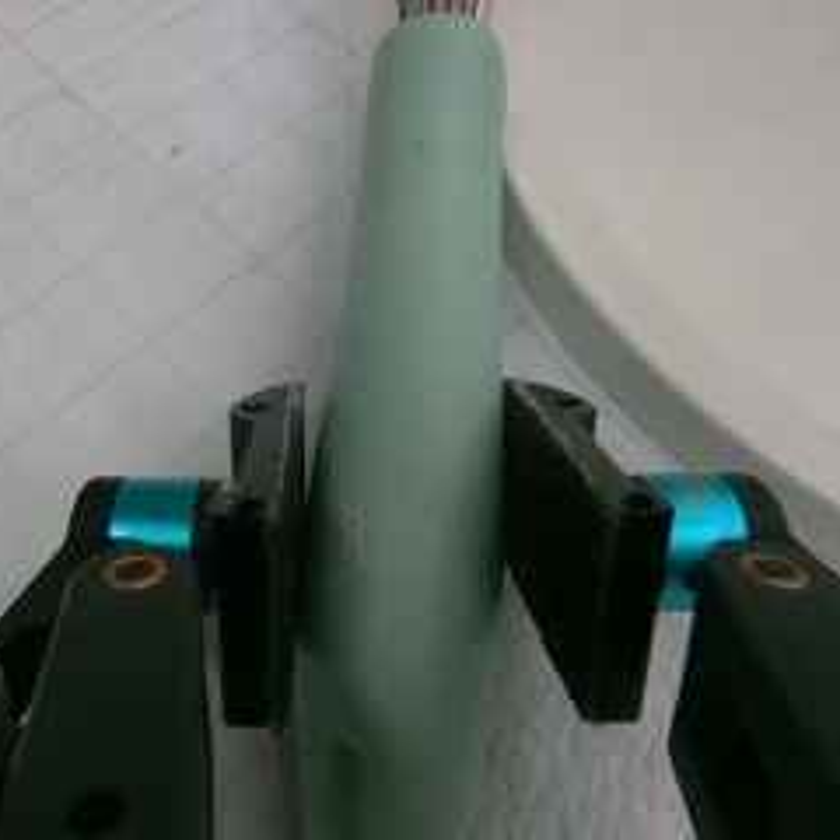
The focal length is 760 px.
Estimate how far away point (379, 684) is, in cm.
7.2
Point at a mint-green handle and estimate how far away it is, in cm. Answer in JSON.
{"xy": [400, 642], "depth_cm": 7.3}
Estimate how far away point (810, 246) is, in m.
0.12
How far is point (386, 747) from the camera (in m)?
0.07
